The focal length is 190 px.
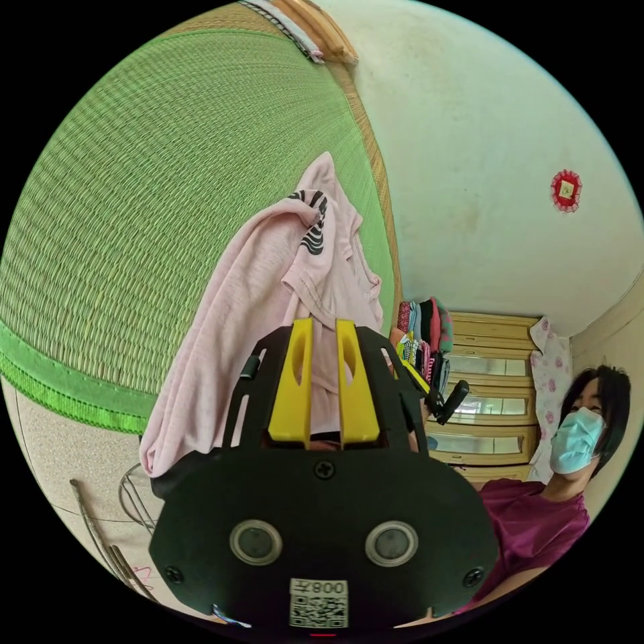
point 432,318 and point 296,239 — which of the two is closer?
point 296,239

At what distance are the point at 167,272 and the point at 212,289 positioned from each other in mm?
41

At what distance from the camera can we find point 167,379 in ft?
0.365

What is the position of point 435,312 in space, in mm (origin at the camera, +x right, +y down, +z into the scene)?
(1154, -154, 1762)

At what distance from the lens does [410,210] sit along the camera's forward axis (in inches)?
46.37

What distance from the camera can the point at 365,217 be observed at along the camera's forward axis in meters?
0.609

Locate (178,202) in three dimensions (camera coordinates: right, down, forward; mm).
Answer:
(-121, -104, 108)

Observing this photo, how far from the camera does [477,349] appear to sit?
193.8 centimetres

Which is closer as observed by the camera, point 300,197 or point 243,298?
point 243,298

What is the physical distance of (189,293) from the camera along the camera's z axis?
0.133 meters

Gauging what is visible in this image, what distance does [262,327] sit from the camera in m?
0.184

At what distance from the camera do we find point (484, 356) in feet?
6.117

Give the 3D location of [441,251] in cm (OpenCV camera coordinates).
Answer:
(107.1, -68.5, 145.1)

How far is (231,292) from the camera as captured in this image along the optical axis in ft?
0.476

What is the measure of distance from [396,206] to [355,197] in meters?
0.947

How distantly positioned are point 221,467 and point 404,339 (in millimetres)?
1360

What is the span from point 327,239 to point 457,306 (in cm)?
264.9

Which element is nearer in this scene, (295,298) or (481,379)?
(295,298)

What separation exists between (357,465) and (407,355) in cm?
129.4

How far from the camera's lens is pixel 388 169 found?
0.918 meters

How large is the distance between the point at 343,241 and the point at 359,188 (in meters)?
0.306

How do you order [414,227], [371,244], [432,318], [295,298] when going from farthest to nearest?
[432,318]
[414,227]
[371,244]
[295,298]

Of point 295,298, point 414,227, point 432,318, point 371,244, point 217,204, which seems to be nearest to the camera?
point 217,204
